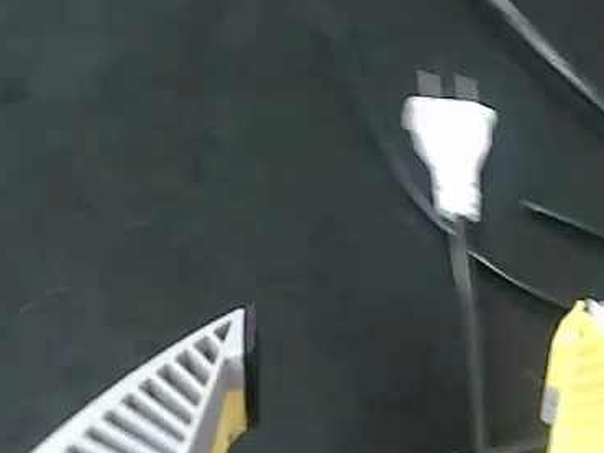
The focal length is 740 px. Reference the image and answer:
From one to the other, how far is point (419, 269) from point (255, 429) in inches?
2.66

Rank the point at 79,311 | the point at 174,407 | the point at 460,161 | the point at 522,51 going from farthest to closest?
the point at 522,51 → the point at 460,161 → the point at 79,311 → the point at 174,407

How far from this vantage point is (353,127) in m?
0.243

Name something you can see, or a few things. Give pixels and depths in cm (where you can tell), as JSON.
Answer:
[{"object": "outer plug", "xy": [447, 143], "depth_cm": 23.7}, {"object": "black cable", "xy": [476, 391]}]

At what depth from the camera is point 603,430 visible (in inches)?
3.90

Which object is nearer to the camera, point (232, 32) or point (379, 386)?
point (379, 386)

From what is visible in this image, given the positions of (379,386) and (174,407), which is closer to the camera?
(174,407)

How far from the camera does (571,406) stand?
10.6cm

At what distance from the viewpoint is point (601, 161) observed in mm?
248

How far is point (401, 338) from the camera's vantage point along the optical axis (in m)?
0.219

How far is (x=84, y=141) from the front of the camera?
23.0 cm

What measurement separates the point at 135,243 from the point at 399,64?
0.107m

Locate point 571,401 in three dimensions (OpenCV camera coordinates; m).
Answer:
(0.038, 0.025, 0.107)

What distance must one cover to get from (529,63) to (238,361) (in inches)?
7.37

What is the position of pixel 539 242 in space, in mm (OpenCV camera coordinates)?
(74, 5, 235)

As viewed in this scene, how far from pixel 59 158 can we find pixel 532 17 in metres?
0.170

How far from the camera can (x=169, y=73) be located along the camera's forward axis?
24.2 centimetres

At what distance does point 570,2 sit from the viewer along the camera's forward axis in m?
0.270
